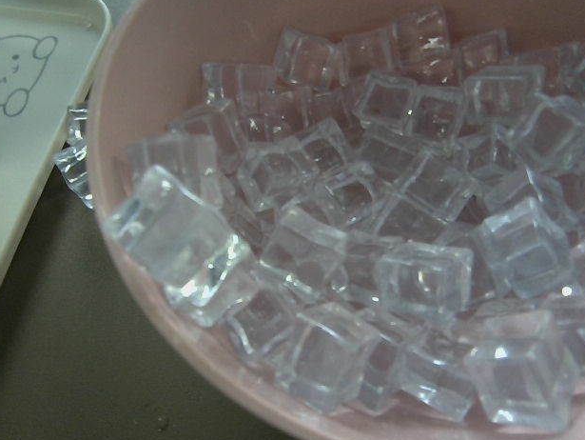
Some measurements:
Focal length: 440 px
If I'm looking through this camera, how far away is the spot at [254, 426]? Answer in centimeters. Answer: I'd say 17.5 cm.
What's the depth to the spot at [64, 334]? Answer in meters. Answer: The spot at [64, 334] sits about 0.189 m away.
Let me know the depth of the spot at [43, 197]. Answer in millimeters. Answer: Its depth is about 218 mm.
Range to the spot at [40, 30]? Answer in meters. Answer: The depth is 0.263 m.
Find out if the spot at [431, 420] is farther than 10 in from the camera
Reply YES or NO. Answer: NO
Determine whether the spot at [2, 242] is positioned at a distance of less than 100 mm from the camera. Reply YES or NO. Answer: NO
